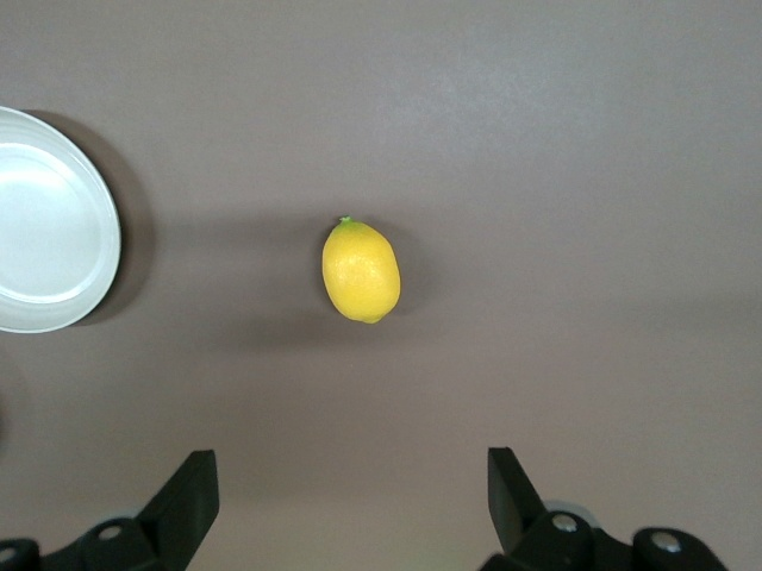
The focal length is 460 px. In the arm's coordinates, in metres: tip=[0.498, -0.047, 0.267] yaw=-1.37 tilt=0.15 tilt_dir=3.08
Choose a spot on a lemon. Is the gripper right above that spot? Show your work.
Lemon: at (361, 273)
Where the gripper would land: (378, 292)
Offset right in the image ≈ -0.013 m
Offset up in the image ≈ 0.016 m
Image right, in the arm's axes = (cos(yaw), sin(yaw)) = (cos(-1.37), sin(-1.37)) = (0.199, -0.980)
Image up, in the arm's axes = (-sin(yaw), cos(yaw)) = (0.980, 0.199)
Move = offset right * image right + offset up * image up = -0.013 * (0.199, -0.980) + 0.016 * (0.980, 0.199) = (0.013, 0.016) m
Target = tip + move = (0.498, -0.047) + (0.013, 0.016) = (0.511, -0.031) m
Distance to move = sqrt(0.013^2 + 0.016^2) = 0.021 m
Lined up (within 0.02 m)? 0.021 >= 0.02, so no
